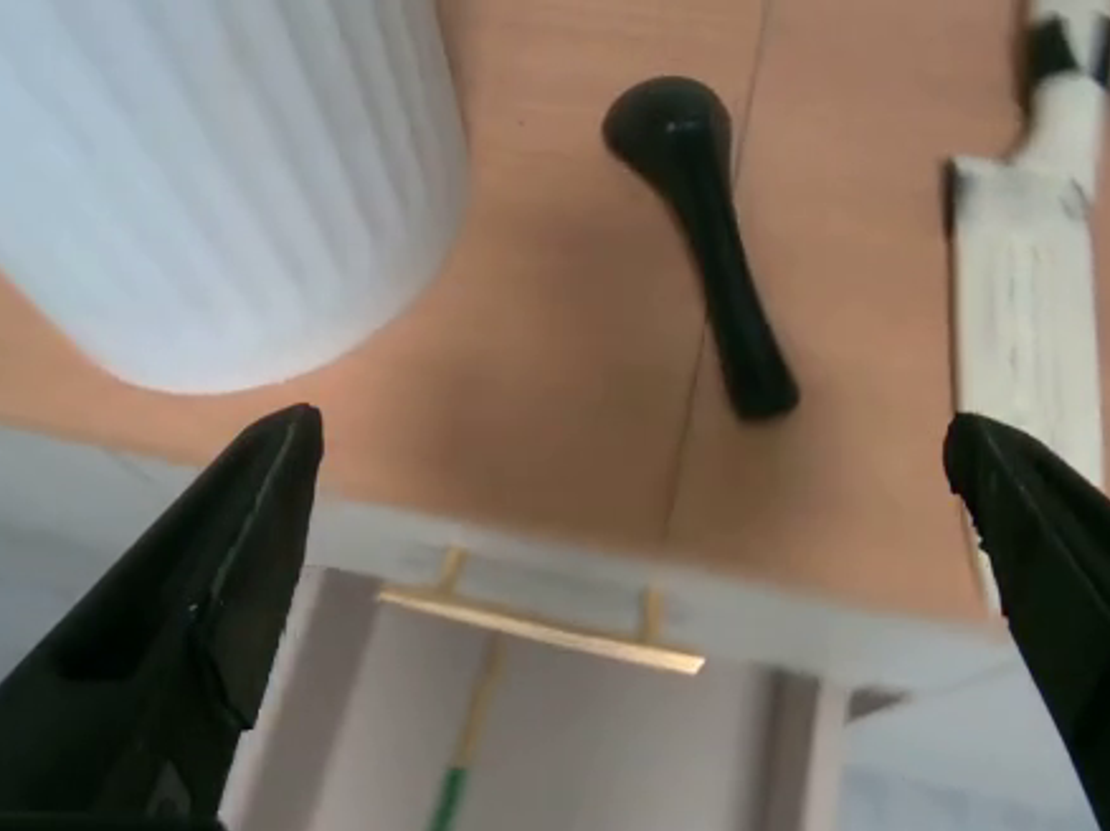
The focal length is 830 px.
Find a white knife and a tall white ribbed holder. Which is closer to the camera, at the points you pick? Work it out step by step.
White knife: at (1020, 198), depth ≈ 29.4 cm
Tall white ribbed holder: at (191, 153), depth ≈ 19.5 cm
Depths: 19.5 < 29.4
Closer: tall white ribbed holder
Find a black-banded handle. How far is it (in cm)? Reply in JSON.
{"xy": [1075, 105], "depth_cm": 29.9}
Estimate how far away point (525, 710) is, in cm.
63.9
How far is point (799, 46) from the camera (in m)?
0.380
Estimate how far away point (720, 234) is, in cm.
28.5
